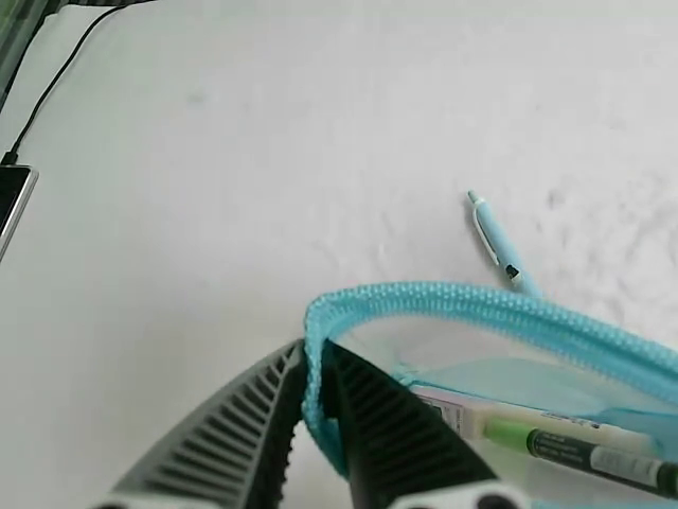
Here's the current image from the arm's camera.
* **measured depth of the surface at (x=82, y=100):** 34.1 centimeters.
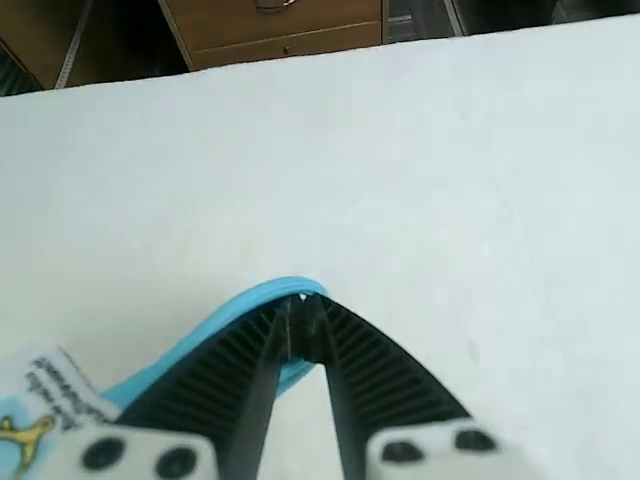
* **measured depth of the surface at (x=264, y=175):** 31.6 centimeters.
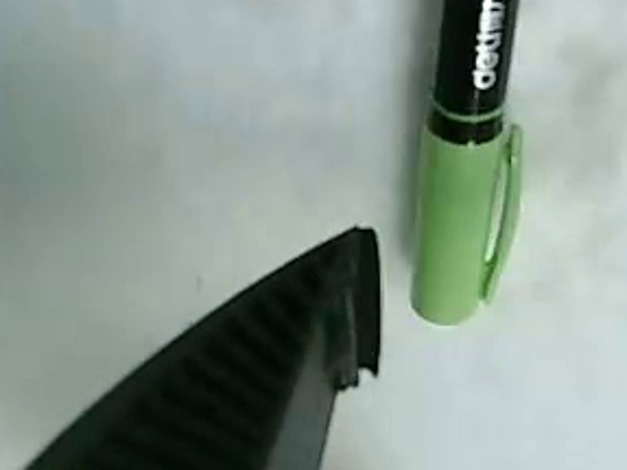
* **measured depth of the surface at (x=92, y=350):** 22.9 centimeters.
